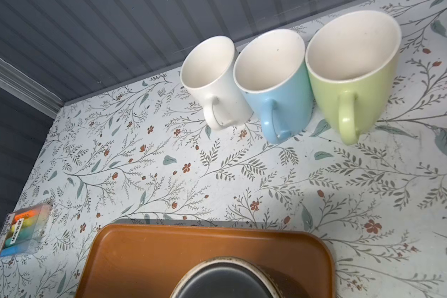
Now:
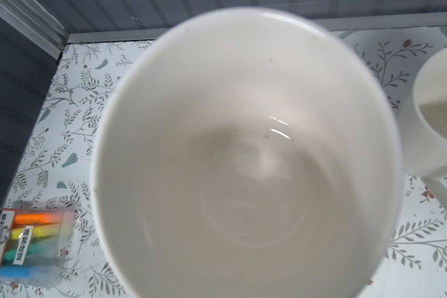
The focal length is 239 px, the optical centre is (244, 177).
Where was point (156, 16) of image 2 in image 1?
[110, 77]
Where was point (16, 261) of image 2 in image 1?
[11, 242]
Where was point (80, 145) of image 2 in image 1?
[60, 165]
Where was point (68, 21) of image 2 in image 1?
[63, 94]
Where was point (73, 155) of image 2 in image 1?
[55, 171]
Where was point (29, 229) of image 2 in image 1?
[21, 220]
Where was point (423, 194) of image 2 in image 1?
[239, 136]
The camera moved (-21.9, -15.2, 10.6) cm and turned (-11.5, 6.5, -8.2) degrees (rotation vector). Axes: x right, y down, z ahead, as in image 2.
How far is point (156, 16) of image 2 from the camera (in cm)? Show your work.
In image 1: (110, 77)
Lens distortion: small, but non-square pixels can throw off triangulation
Depth by eye ~ 41.6 cm
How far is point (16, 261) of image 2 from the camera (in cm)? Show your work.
In image 1: (11, 242)
Lens distortion: small, but non-square pixels can throw off triangulation
Depth by eye ~ 33.4 cm
